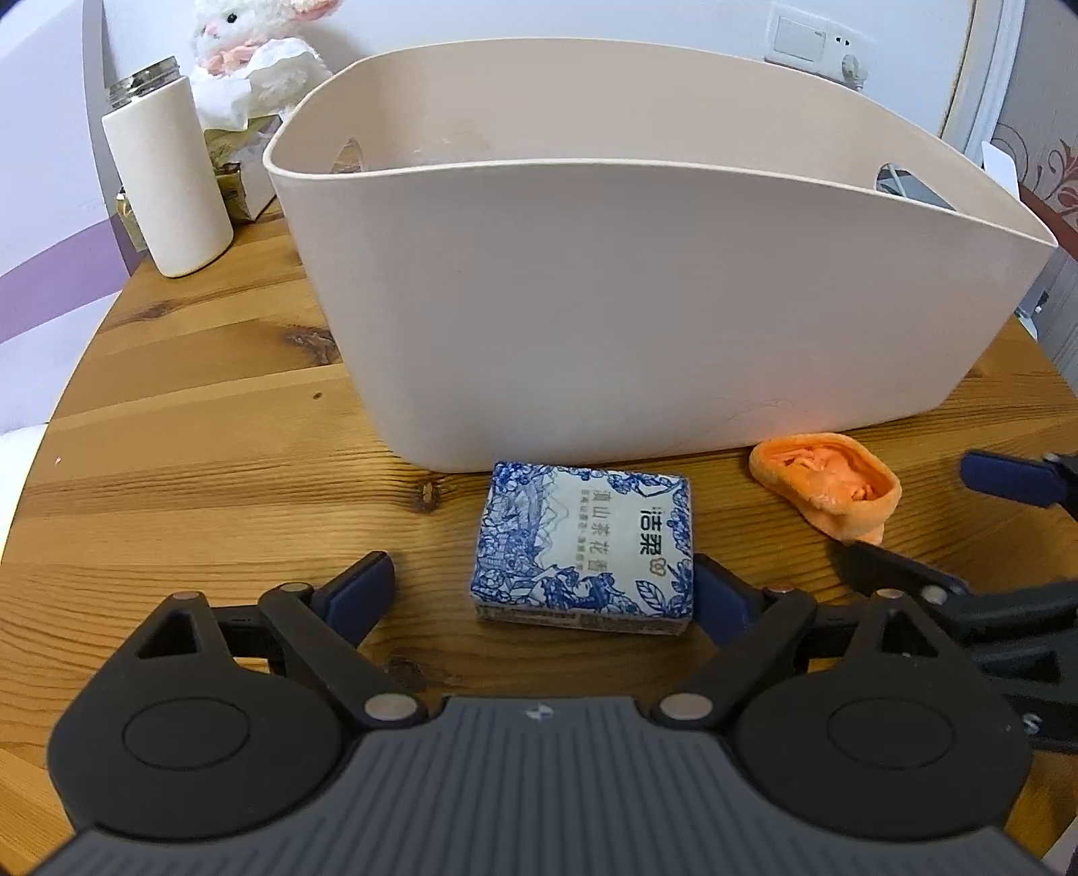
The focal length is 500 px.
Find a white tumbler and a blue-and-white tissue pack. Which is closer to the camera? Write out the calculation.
White tumbler: pixel (185, 208), depth: about 24.1 cm
Blue-and-white tissue pack: pixel (589, 548), depth: about 13.5 cm
Comparison: 13.5 < 24.1
Closer: blue-and-white tissue pack
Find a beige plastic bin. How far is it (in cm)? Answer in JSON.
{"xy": [581, 251], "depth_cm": 9.3}
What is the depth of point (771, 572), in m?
0.155
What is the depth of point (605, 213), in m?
0.085
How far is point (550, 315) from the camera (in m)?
0.107
